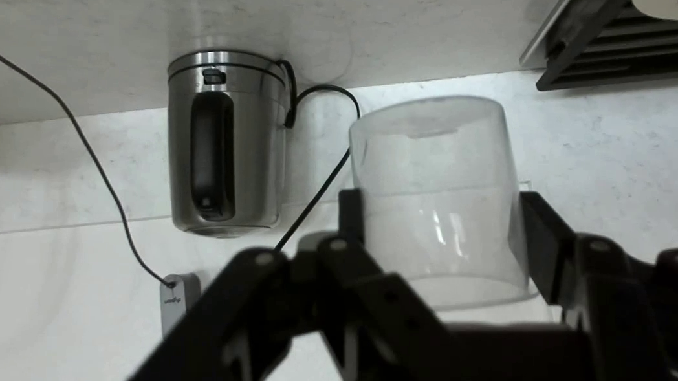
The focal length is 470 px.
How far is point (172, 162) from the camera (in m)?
0.508
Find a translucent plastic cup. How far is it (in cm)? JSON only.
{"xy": [434, 172], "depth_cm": 15.3}
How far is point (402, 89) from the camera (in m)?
0.652
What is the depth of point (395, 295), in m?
0.096
